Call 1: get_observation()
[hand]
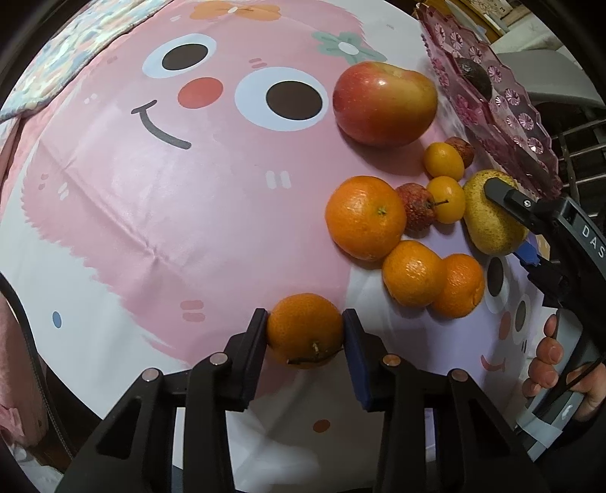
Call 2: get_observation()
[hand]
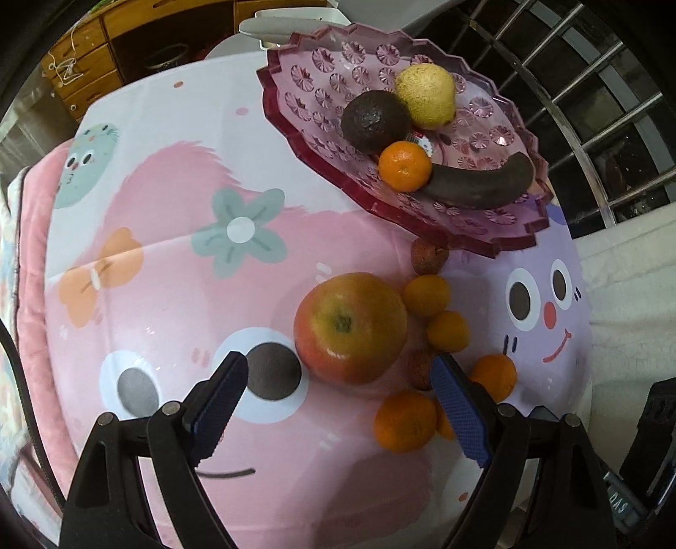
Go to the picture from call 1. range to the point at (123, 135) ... 11cm
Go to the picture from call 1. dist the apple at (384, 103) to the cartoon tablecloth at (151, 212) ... 15cm
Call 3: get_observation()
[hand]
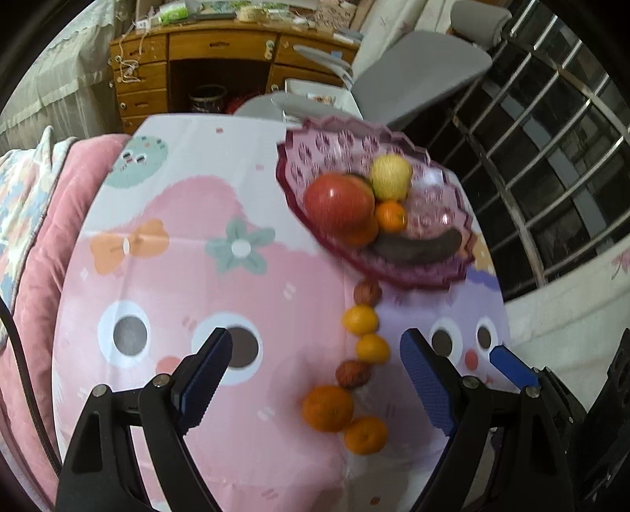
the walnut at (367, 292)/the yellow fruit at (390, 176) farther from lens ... the yellow fruit
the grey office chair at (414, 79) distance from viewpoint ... 45cm
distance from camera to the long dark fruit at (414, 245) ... 25cm
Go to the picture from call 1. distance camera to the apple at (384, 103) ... 10cm
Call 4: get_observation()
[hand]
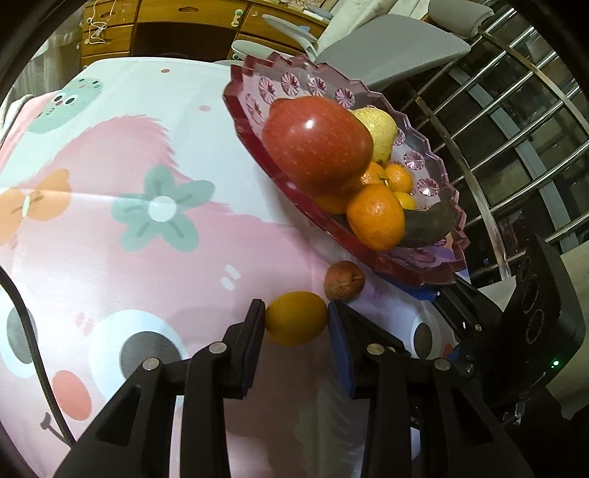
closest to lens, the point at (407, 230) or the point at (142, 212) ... the point at (142, 212)
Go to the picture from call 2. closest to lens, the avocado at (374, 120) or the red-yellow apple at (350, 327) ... the red-yellow apple
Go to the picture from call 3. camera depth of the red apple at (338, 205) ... 20cm
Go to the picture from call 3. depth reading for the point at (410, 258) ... 25cm
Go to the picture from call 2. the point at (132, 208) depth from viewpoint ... 16cm
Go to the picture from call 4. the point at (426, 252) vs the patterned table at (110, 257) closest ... the patterned table at (110, 257)
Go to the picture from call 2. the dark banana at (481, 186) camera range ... 17cm
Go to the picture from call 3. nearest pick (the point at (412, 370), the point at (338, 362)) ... the point at (412, 370)
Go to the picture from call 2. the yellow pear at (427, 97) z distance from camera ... 18cm
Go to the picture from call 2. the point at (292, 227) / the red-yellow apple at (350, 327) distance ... 9cm
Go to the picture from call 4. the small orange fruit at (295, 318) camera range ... 11cm
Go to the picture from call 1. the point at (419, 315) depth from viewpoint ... 15cm
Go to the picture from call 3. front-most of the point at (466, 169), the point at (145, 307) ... the point at (145, 307)
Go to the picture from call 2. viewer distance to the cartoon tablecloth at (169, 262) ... 16cm
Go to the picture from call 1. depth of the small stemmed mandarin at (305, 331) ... 10cm
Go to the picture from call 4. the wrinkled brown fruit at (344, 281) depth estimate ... 15cm
